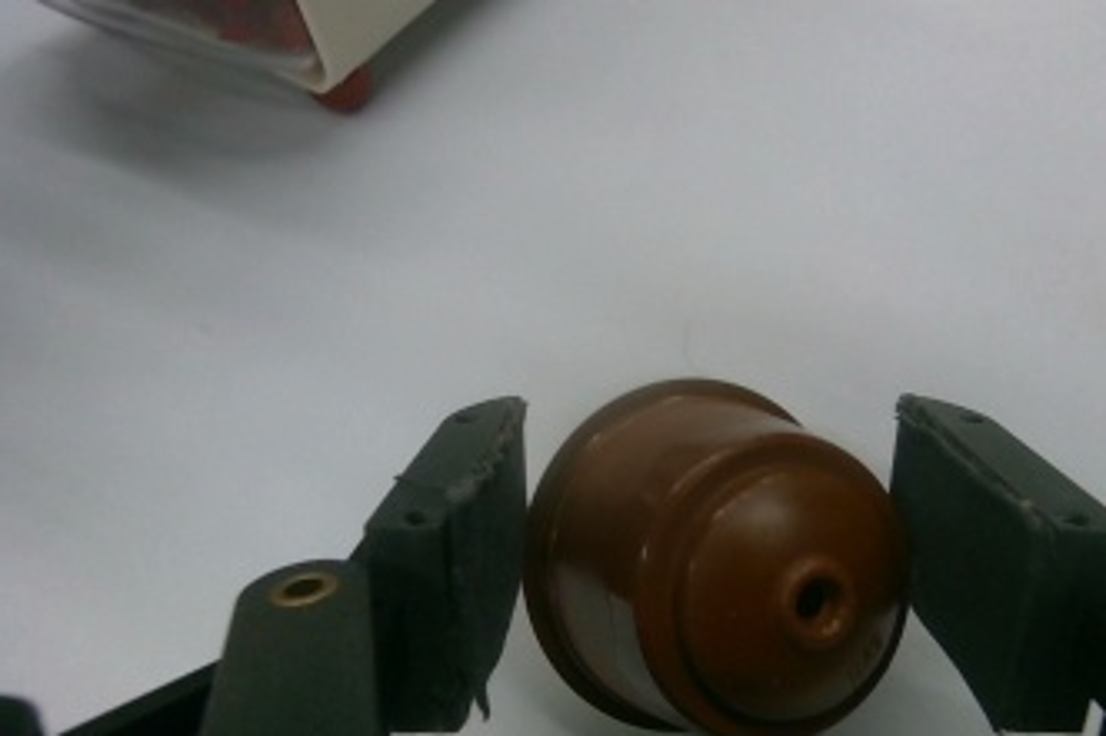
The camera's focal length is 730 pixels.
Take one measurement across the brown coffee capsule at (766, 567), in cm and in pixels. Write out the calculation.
Physical size ≈ 4.5 cm
Edges: (531, 527), (906, 592)
Apparent size = √((906 − 531)² + (592 − 527)²) = 381 px
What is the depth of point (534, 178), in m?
0.18
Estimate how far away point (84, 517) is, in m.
0.14
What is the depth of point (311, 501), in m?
0.14
